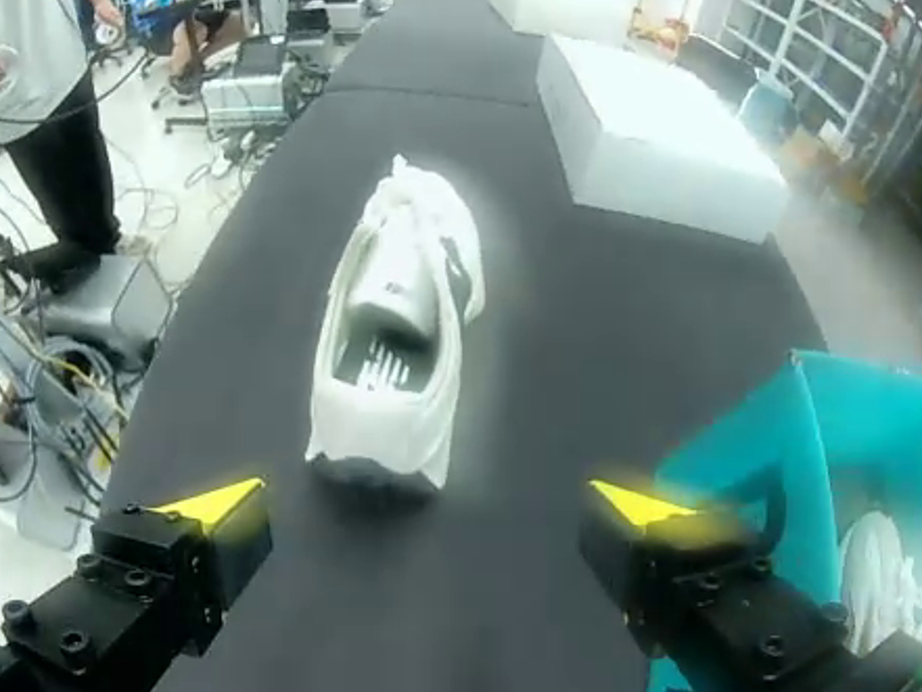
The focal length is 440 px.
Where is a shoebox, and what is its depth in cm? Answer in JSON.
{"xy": [651, 147], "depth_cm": 39.4}
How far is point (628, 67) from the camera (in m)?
0.544
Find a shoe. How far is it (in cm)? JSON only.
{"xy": [406, 291], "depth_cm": 27.5}
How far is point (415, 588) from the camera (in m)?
0.238
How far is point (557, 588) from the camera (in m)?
0.241
